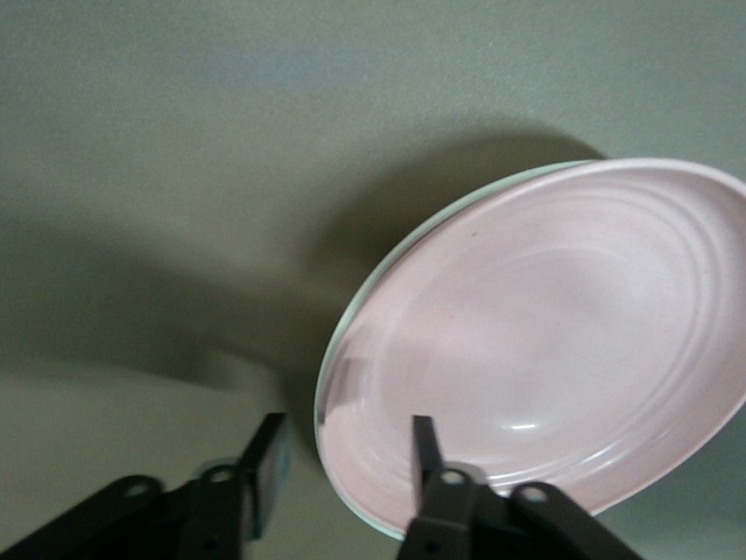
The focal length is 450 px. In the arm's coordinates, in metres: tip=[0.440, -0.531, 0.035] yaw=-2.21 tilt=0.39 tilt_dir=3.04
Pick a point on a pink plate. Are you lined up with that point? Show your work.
Pink plate: at (561, 317)
Where the gripper would land: (340, 420)
Error right in the image ~ 0.096 m
Error up in the image ~ 0.033 m
Image right, in the arm's axes = (cos(yaw), sin(yaw)) = (cos(-2.21), sin(-2.21)) = (-0.597, -0.803)
Image up, in the arm's axes = (-sin(yaw), cos(yaw)) = (0.803, -0.597)
Move = error right * image right + error up * image up = 0.096 * (-0.597, -0.803) + 0.033 * (0.803, -0.597) = (-0.031, -0.097) m
New position = tip + move = (0.440, -0.531) + (-0.031, -0.097) = (0.409, -0.628) m
Length of the move = sqrt((-0.031)**2 + (-0.097)**2) = 0.102 m
Lined up (within 0.02 m)? 0.102 >= 0.02, so no
